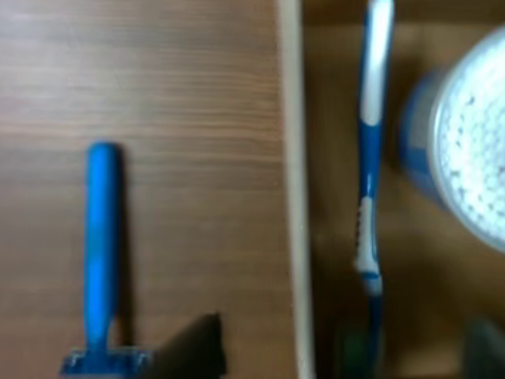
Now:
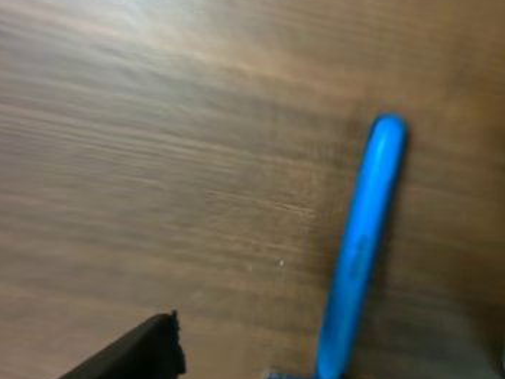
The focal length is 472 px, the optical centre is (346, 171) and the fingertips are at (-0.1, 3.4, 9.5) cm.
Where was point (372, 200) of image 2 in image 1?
[98, 198]
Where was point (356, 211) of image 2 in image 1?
[90, 210]
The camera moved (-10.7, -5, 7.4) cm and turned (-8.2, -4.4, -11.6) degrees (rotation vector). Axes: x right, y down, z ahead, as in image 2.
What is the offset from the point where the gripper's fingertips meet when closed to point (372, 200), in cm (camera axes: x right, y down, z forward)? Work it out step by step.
Same point in image 1: (98, 198)
Lens distortion: small
With the camera's turn undone = (98, 198) rotated by (8.2, 4.4, 11.6) degrees = (147, 85)
Parallax in x = 147 - 372 = -225 px
Pixels from centre = 147 - 346 = -199 px
Depth = (focal length · move right - pixels from centre · move ahead) / parallax = (472 · (-10.7) - (-199) · 7.4) / (-225) = (-5050.4 - (-1472.6)) / (-225) = -3577.8 / (-225) = 15.9 cm
Right of the camera = (x - centre x) · depth / focal length = (372 - 346) · 15.9 / 472 = 0.9 cm
Down from the camera = (y - centre y) · depth / focal length = (200 - 171) · 15.9 / 472 = 1.0 cm
Offset = (right, down, depth) - fingertips = (0.9, 1.0, 15.9) - (-0.1, 3.4, 9.5) = (1.0, -2.4, 6.4) cm
Would closing now pinch that exact spot? no
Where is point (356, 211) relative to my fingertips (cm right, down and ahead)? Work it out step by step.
Same point in image 1: (90, 210)
Lens distortion: small
With the camera's turn undone = (90, 210) rotated by (8.2, 4.4, 11.6) degrees = (138, 95)
Parallax in x = 138 - 356 = -218 px
Pixels from centre = 138 - 346 = -208 px
Depth = (focal length · move right - pixels from centre · move ahead) / parallax = (472 · (-10.7) - (-208) · 7.4) / (-218) = (-5050.4 - (-1539.2)) / (-218) = -3511.2 / (-218) = 16.1 cm
Right of the camera = (x - centre x) · depth / focal length = (356 - 346) · 16.1 / 472 = 0.3 cm
Down from the camera = (y - centre y) · depth / focal length = (211 - 171) · 16.1 / 472 = 1.4 cm
Offset = (right, down, depth) - fingertips = (0.3, 1.4, 16.1) - (-0.1, 3.4, 9.5) = (0.4, -2.0, 6.6) cm
Would closing now pinch that exact spot? no
